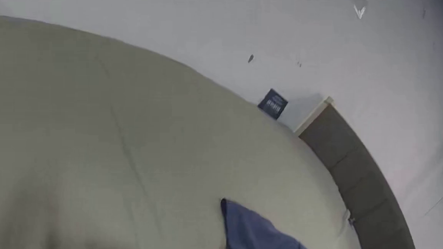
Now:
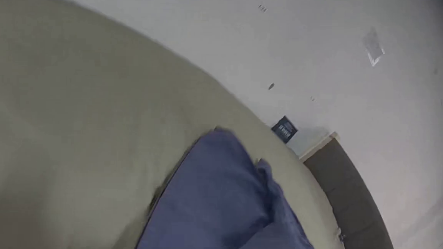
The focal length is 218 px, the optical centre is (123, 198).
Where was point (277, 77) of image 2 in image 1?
[255, 47]
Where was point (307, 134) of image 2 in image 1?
[300, 104]
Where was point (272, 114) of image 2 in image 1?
[257, 90]
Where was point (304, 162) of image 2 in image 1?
[300, 136]
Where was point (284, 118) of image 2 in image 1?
[272, 91]
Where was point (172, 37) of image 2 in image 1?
[123, 26]
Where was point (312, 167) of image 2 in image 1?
[310, 140]
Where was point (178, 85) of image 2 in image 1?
[121, 99]
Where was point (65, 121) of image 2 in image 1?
out of view
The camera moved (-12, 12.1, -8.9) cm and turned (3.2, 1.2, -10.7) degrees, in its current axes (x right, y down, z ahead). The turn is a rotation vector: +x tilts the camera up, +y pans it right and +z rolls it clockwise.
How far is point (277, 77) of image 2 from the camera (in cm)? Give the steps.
Same point in image 1: (255, 47)
Lens distortion: too large to triangulate
Estimated depth ≈ 85.8 cm
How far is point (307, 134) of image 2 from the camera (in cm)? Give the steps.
Same point in image 1: (300, 104)
Lens distortion: too large to triangulate
Estimated depth ≈ 107.2 cm
